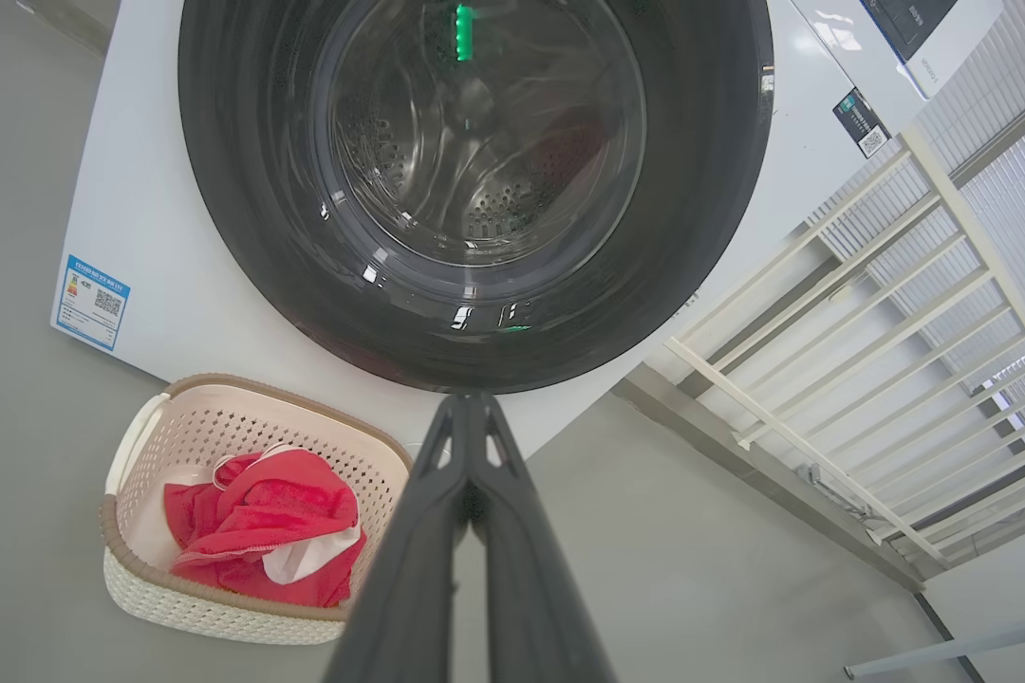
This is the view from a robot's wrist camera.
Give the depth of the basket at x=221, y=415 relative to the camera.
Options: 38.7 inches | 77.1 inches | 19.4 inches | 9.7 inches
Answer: 19.4 inches
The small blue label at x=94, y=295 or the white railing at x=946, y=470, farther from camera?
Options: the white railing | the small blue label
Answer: the white railing
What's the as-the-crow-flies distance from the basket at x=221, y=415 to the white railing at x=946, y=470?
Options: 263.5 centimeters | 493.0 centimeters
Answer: 263.5 centimeters
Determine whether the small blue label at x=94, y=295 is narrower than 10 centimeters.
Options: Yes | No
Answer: Yes
